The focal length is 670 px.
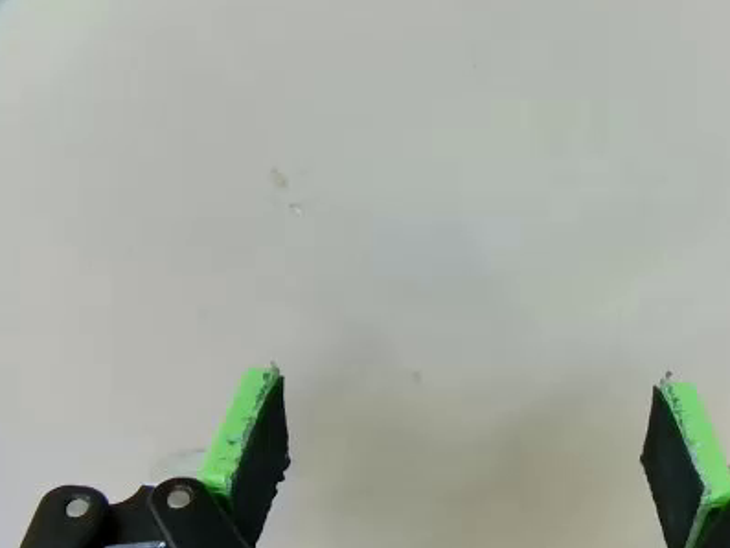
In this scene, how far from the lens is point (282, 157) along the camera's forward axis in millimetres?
254

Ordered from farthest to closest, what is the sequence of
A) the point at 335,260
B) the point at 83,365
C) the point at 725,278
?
the point at 83,365
the point at 335,260
the point at 725,278

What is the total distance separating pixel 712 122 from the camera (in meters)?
0.215

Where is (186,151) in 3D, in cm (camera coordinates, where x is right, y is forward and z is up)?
(-7.4, 26.5, 4.9)

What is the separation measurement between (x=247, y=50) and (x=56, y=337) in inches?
5.98

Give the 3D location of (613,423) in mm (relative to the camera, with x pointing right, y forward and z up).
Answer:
(87, 223, -55)

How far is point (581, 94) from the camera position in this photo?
0.745 feet

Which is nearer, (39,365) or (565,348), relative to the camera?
(565,348)

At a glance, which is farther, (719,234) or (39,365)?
(39,365)

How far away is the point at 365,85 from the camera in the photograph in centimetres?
24.7

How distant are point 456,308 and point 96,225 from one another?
0.158 meters

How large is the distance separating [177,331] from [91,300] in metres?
0.046

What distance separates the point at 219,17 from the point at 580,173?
16.1 centimetres

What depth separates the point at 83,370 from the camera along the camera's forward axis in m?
0.276

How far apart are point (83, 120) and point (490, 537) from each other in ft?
0.801

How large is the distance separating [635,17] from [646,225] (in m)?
0.079

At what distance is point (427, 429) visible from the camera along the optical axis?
239 mm

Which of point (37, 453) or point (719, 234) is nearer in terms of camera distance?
point (719, 234)

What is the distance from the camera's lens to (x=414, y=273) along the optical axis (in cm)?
24.1

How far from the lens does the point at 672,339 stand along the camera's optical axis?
0.715 ft

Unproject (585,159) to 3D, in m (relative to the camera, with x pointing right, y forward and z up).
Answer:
(0.078, 0.226, 0.041)

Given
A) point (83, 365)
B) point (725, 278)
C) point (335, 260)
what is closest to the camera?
point (725, 278)

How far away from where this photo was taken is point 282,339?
0.253 m
